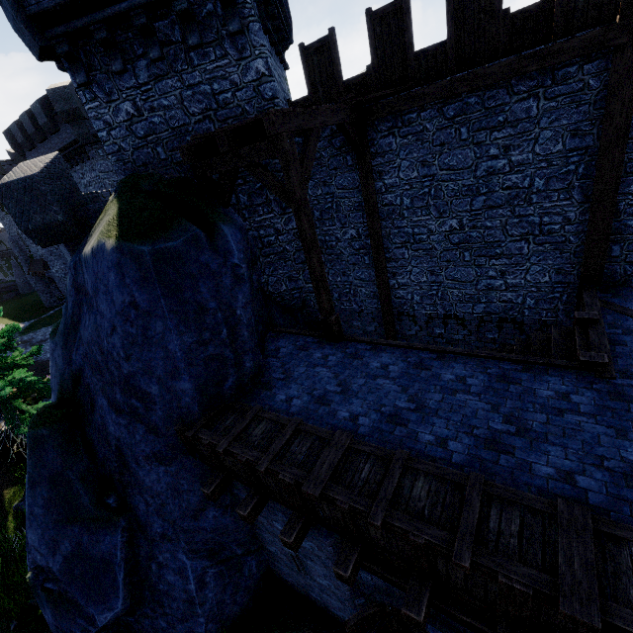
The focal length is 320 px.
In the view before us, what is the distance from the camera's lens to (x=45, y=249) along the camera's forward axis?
1410 inches

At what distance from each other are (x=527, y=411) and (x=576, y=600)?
246cm

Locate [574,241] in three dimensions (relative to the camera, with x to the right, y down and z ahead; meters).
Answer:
(5.92, -1.72, 7.28)

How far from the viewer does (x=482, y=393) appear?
547 centimetres

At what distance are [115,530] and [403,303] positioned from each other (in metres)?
9.96

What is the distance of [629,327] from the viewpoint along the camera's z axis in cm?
600

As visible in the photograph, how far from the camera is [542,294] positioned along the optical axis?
816 cm

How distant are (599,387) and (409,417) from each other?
298 centimetres

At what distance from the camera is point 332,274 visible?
11367mm

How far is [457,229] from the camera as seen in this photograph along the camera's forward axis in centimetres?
845

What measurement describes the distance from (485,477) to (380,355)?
3246 millimetres

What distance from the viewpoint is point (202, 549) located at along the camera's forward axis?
7.52 metres

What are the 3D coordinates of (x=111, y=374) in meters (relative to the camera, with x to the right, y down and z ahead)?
(-4.72, 1.33, 7.28)

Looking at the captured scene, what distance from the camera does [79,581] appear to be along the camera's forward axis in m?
7.76

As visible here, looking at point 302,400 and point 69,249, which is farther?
point 69,249

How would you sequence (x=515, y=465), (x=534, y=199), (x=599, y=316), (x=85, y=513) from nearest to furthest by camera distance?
(x=515, y=465) → (x=599, y=316) → (x=534, y=199) → (x=85, y=513)

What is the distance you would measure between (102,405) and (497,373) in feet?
29.0

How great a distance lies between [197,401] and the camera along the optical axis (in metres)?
6.70

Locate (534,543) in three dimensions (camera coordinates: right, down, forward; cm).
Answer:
(239, 248, 346)

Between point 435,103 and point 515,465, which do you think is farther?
point 435,103

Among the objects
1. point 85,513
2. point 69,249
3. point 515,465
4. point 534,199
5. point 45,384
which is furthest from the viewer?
point 45,384

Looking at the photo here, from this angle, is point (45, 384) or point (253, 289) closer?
point (253, 289)

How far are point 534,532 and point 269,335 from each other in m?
7.03
